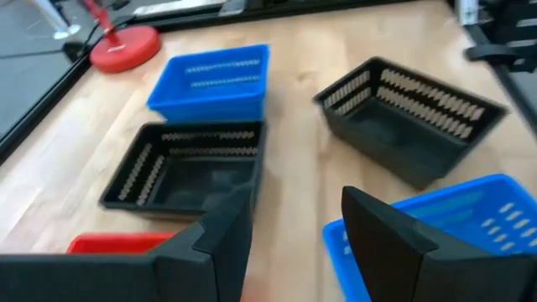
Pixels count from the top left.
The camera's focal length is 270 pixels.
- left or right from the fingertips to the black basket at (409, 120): right
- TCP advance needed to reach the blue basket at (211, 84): 34.6 centimetres
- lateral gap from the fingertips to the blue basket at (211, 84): left: 10.5 centimetres
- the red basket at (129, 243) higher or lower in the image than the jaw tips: lower
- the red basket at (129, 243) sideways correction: left: 12.6 centimetres
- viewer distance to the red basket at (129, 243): 22.1 centimetres
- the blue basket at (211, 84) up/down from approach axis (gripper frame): up: 1.2 centimetres
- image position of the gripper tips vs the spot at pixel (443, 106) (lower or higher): lower
